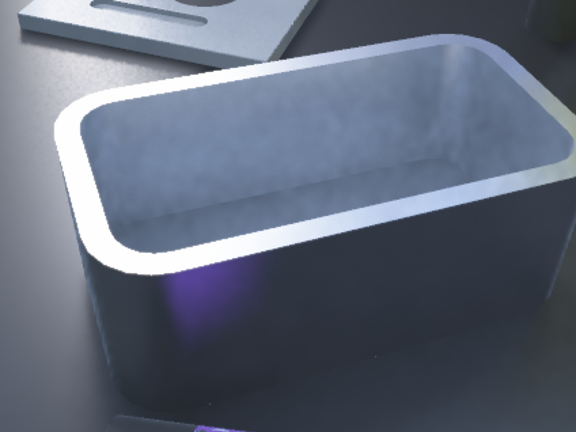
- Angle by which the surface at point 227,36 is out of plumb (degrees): 90
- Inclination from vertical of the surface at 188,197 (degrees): 0
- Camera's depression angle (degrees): 41
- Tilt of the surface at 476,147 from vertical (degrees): 0
